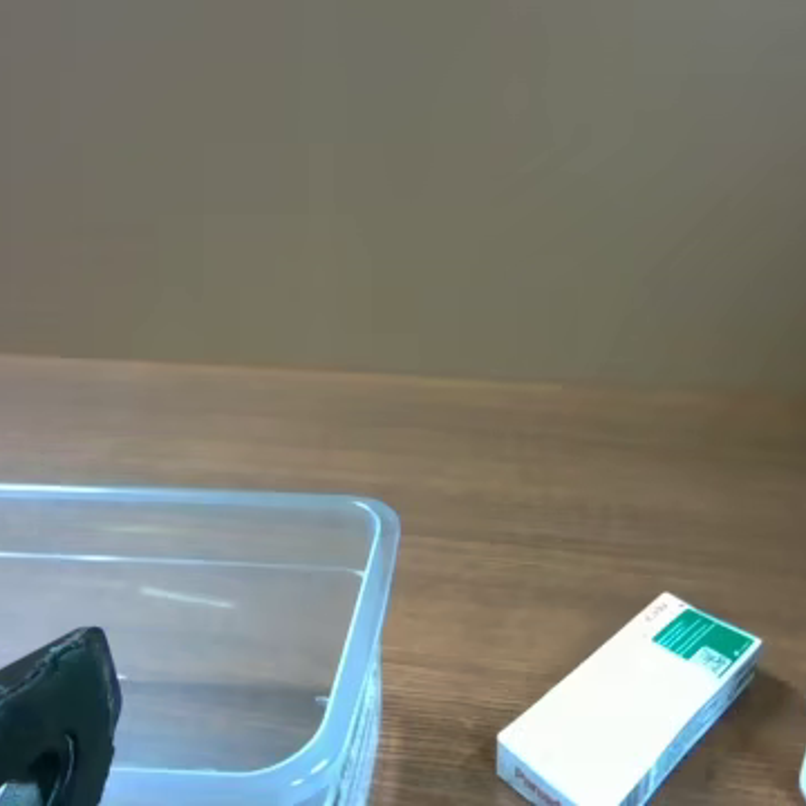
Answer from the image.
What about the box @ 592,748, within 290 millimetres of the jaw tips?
yep

